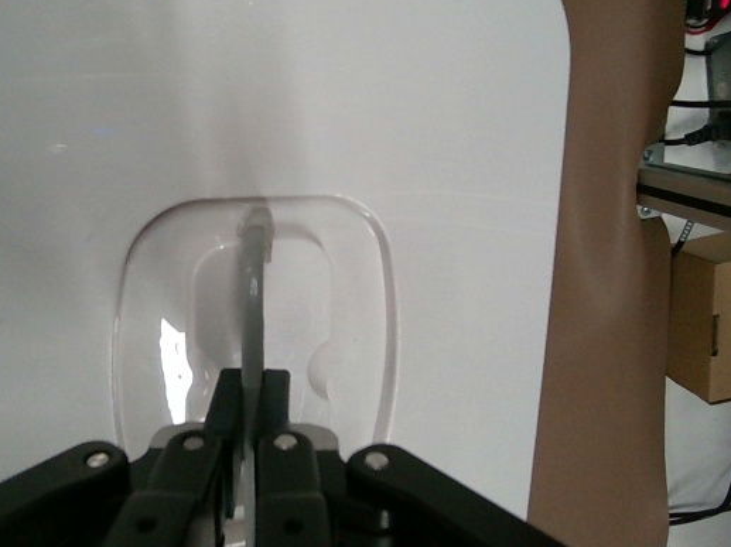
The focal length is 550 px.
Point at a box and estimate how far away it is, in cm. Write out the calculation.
Pixel: (702, 303)
Opposite edges: (701, 238), (701, 397)
Size in the image = 397 − 238 = 159 px
Actual size ≈ 18.2 cm
Depth = focal length × actual size / size in the image = 550 × 18.2 / 159 = 63.0 cm
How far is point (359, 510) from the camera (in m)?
0.107
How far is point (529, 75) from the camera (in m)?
0.182
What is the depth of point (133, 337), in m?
0.174
